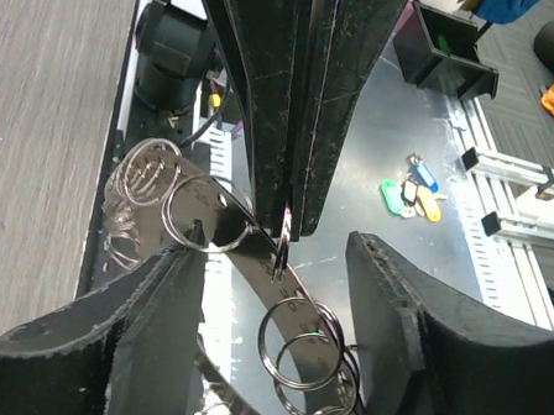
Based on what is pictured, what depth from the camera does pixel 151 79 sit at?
0.504 m

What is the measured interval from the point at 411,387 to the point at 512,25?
3.650m

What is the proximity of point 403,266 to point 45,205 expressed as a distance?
0.414 m

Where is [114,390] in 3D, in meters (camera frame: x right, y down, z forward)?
(-0.021, 0.023, 0.063)

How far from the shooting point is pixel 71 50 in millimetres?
541

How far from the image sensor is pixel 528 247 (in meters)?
0.702

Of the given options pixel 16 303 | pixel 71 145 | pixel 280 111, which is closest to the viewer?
pixel 280 111

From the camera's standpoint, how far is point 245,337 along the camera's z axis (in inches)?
18.14

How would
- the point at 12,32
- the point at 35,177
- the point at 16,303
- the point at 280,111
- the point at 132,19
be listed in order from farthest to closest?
the point at 132,19 → the point at 12,32 → the point at 35,177 → the point at 16,303 → the point at 280,111

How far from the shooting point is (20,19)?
0.534 m

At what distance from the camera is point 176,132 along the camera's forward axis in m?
0.536

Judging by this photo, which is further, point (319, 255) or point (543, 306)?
point (543, 306)

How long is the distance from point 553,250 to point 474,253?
0.691 ft

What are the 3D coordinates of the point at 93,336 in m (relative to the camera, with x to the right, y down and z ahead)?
(-0.025, 0.017, 0.067)

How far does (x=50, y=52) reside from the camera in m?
0.529

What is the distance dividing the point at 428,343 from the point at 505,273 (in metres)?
0.657

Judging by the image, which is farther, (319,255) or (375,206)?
(375,206)

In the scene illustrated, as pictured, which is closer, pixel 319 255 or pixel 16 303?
pixel 16 303

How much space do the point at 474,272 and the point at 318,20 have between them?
0.614m

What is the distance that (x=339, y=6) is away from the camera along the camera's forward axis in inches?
3.12

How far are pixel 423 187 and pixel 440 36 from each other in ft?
1.074

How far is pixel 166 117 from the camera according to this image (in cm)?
53.7

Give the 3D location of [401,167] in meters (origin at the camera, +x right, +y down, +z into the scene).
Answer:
(0.174, -0.057, 0.673)
